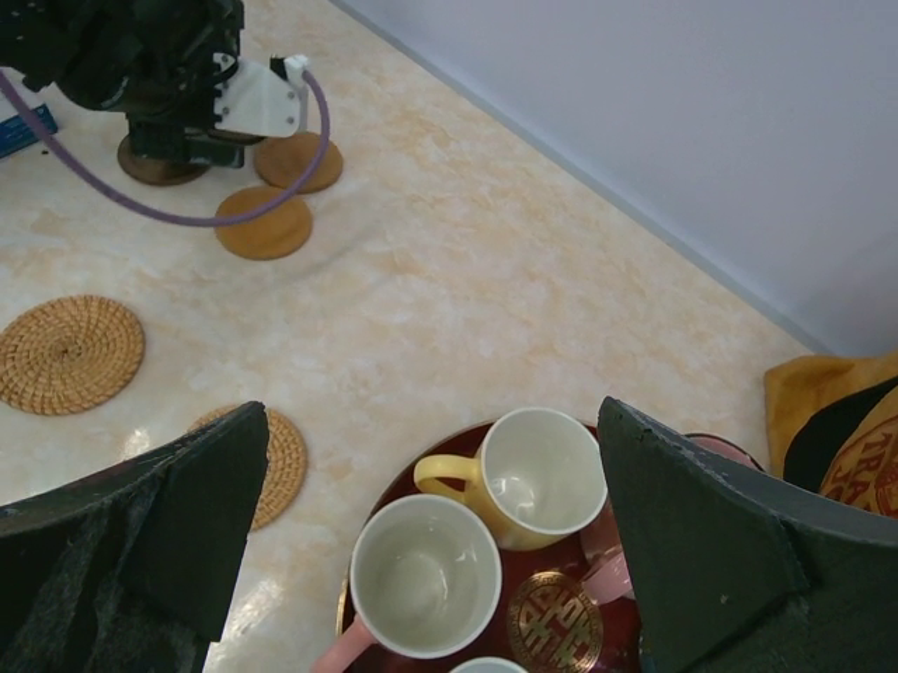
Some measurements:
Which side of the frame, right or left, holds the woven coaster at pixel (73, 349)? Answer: left
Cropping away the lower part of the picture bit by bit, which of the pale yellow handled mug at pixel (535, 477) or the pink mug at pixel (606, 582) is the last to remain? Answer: the pale yellow handled mug
